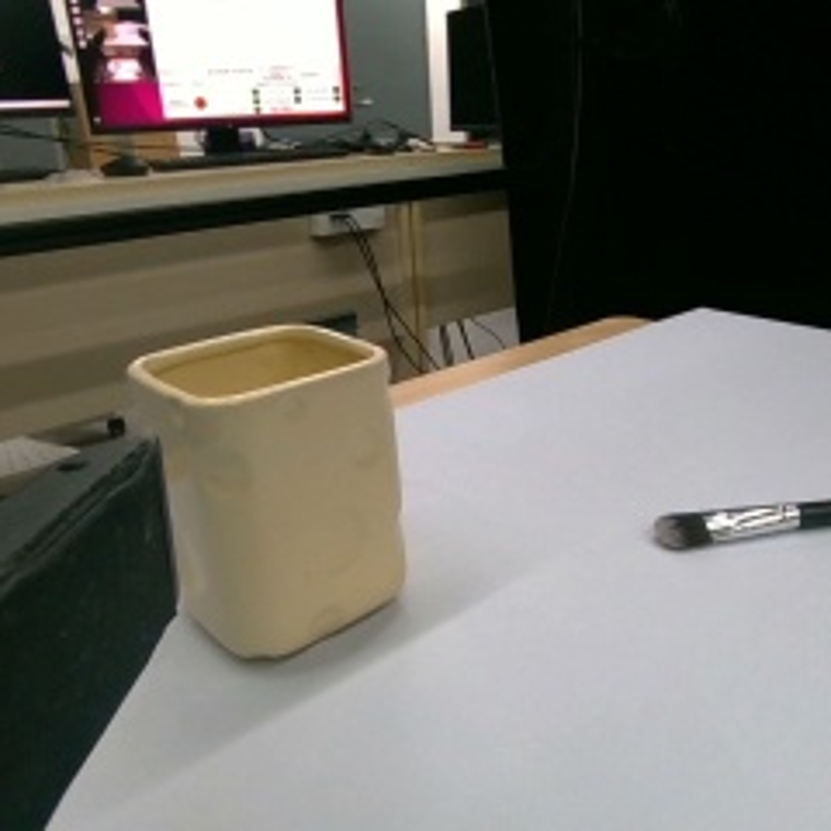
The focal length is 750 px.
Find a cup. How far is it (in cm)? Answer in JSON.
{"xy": [278, 486], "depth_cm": 26.3}
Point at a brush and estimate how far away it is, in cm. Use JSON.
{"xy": [780, 517], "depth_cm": 35.7}
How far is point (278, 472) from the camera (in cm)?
26.2
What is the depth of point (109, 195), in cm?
128.9
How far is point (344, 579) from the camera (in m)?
0.30
